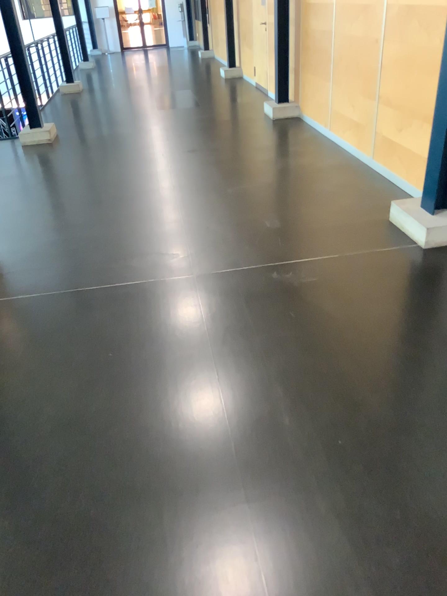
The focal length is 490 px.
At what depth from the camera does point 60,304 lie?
9.42 feet

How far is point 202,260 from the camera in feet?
10.7

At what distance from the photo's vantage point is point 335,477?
5.68 feet

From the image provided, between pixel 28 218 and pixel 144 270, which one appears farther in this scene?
pixel 28 218

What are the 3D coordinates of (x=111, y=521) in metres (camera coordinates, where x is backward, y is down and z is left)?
(-1.64, 0.77, 0.37)

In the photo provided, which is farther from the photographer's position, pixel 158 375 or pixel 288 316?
pixel 288 316

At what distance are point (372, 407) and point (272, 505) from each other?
619 millimetres

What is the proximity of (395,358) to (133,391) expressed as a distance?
1206 millimetres

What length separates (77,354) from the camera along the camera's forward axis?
2457 mm

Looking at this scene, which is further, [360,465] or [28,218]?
[28,218]

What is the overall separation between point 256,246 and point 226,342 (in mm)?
1105

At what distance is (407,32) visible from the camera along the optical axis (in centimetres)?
365

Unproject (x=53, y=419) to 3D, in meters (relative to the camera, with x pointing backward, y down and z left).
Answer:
(-2.07, 0.54, 0.71)

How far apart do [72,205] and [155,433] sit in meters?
2.90

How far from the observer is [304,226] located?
3625 millimetres

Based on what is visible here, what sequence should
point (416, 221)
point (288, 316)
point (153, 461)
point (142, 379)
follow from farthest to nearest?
1. point (416, 221)
2. point (288, 316)
3. point (142, 379)
4. point (153, 461)

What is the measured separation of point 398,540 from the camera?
1.52 meters

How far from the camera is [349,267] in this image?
3.04 meters

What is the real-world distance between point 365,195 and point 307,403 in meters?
2.50

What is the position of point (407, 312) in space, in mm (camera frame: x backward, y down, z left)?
(-2572, 107, -966)

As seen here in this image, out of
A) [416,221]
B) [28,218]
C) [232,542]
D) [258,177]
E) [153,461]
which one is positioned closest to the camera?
[232,542]

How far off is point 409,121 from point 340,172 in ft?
3.13

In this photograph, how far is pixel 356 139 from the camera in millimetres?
4949
